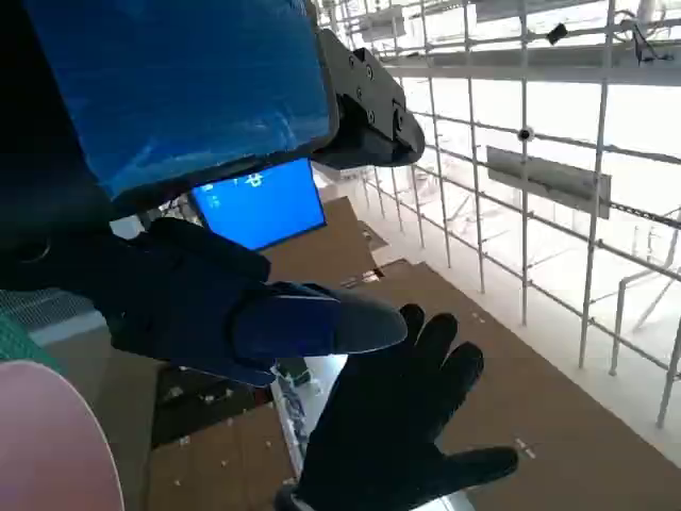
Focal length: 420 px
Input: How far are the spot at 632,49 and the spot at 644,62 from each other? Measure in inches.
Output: Estimated: 3.8 in.
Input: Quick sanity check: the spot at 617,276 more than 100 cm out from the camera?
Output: yes
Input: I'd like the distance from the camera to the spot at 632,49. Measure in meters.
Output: Depth: 2.074 m.
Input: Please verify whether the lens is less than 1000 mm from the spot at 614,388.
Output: no
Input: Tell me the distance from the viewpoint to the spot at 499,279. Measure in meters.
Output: The spot at 499,279 sits about 3.682 m away.
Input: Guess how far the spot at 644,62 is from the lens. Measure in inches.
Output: Maybe 80.1 in.
